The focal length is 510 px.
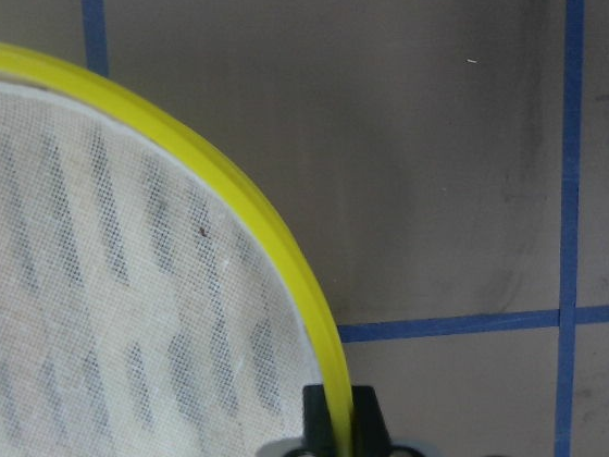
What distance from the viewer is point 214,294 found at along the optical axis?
0.162 meters

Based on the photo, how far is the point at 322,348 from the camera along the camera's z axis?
0.131 metres

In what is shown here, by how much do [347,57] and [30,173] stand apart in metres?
0.158

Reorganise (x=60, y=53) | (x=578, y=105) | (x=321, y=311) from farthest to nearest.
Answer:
(x=578, y=105) → (x=60, y=53) → (x=321, y=311)

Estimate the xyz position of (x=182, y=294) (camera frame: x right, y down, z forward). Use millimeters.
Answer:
(-40, 21, 164)

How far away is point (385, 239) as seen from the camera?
0.871 ft

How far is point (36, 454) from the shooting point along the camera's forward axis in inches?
6.85

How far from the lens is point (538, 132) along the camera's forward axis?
0.871 ft

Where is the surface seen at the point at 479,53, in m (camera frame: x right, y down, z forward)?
(0.088, -0.088, 0.257)

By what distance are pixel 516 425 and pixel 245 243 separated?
0.219m

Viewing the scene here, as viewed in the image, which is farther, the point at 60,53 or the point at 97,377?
the point at 60,53

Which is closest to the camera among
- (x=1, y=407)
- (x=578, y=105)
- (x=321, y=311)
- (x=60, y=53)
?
(x=321, y=311)

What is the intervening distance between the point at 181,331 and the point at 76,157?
64 millimetres

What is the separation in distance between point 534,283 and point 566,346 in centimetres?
4.2

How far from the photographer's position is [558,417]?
0.289 m

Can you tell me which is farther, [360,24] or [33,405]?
[360,24]

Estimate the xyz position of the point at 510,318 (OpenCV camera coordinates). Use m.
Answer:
(0.113, 0.049, 0.278)

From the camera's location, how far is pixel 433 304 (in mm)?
273

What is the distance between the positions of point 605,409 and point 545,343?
58mm

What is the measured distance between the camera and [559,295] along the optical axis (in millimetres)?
279

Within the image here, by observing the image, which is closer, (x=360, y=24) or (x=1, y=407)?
(x=1, y=407)

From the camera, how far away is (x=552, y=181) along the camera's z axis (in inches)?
10.62

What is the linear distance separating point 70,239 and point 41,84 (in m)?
0.049
